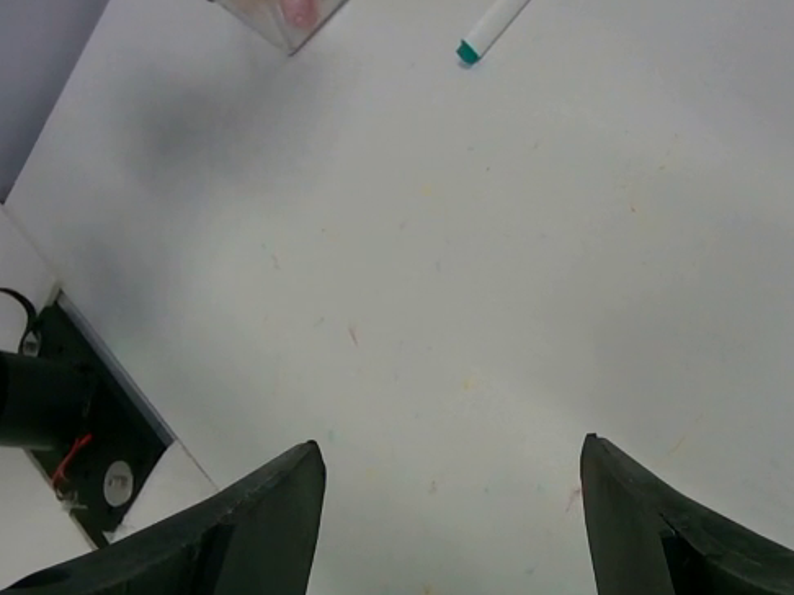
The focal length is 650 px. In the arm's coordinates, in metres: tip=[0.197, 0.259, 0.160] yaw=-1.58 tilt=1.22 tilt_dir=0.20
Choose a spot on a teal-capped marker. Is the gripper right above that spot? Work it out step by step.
Teal-capped marker: pixel (505, 5)
Going straight down, the gripper lands at: (626, 499)
Gap right in the image ≈ -0.037 m
Gap up in the image ≈ 0.254 m
Image right, in the arm's axes = (cos(yaw), sin(yaw)) = (cos(-1.58), sin(-1.58)) = (-0.009, -1.000)
Image up, in the arm's axes = (-sin(yaw), cos(yaw)) = (1.000, -0.009)
Move = gap right * image right + gap up * image up = -0.037 * (-0.009, -1.000) + 0.254 * (1.000, -0.009) = (0.254, 0.035) m
Target = tip + move = (0.197, 0.259) + (0.254, 0.035) = (0.451, 0.294) m
Distance to move = sqrt(0.254^2 + 0.035^2) = 0.256 m
Lined up (within 0.02 m)? 0.256 >= 0.02, so no
